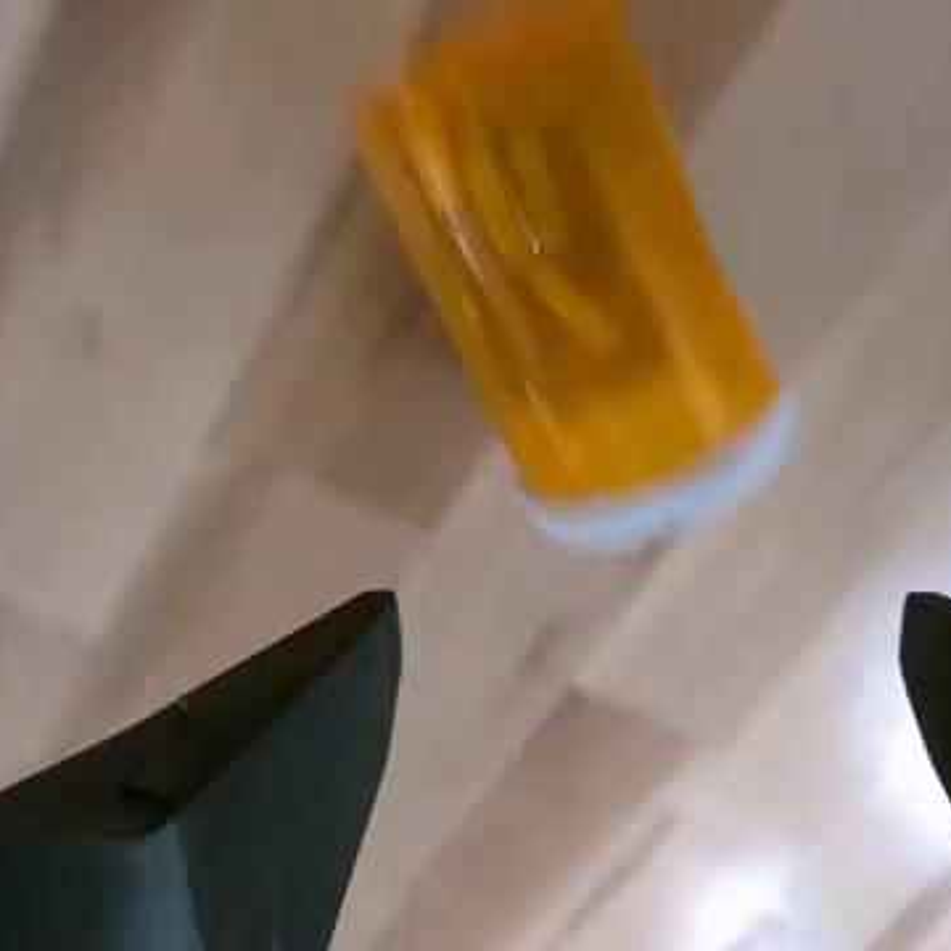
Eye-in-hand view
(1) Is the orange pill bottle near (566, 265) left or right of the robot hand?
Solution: Left
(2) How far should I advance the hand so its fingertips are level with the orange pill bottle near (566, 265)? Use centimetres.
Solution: 3.1 centimetres
